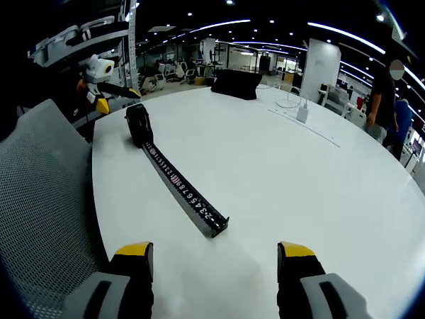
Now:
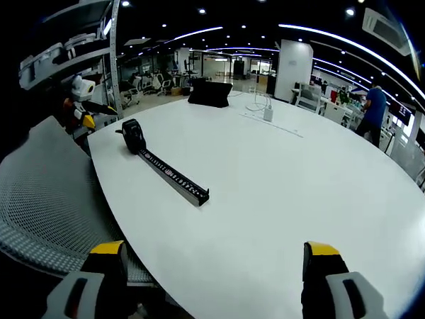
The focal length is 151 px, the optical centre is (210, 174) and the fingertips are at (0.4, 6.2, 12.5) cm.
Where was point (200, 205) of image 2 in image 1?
[213, 236]
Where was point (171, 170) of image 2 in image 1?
[178, 177]
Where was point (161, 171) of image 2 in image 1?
[165, 177]
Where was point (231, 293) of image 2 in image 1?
out of view
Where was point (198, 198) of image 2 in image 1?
[211, 227]
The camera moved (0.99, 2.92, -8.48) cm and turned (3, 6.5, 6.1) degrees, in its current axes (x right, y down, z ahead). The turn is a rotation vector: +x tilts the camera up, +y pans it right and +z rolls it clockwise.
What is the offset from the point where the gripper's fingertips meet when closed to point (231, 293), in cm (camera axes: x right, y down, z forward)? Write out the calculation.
Match in image 1: out of view, so can't triangulate
Estimated depth ≈ 13.9 cm
Right of the camera ≈ 2.5 cm
Down from the camera ≈ 14.5 cm
Offset = (right, down, depth) − fingertips = (2.5, 14.5, 13.9) − (0.4, 6.2, 12.5) = (2.1, 8.3, 1.4) cm
If I closed now, would that point be between the fingertips? no
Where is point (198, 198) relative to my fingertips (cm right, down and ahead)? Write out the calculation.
Match in image 1: (211, 227)
Lens distortion: small
With the camera's turn undone = (211, 227) rotated by (-3, -6.5, -6.1) degrees = (200, 237)
Parallax in y = 237 − 198 = 39 px
Pixels from centre = 237 − 174 = 63 px
Depth = (focal length × move down − pixels from centre × move ahead) ÷ parallax = (151 × 2.92 − 63 × (-8.48)) ÷ 39 = (440.92 − (-534.24)) ÷ 39 = 975.16 ÷ 39 = 25.0 cm
Right of the camera = (x − centre x) × depth ÷ focal length = (198 − 210) × 25.0 ÷ 151 = -2.0 cm
Down from the camera = (y − centre y) × depth ÷ focal length = (198 − 174) × 25.0 ÷ 151 = 4.0 cm
Offset = (right, down, depth) − fingertips = (-2.0, 4.0, 25.0) − (0.4, 6.2, 12.5) = (-2.4, -2.2, 12.5) cm
If I closed now, would that point be between the fingertips? no
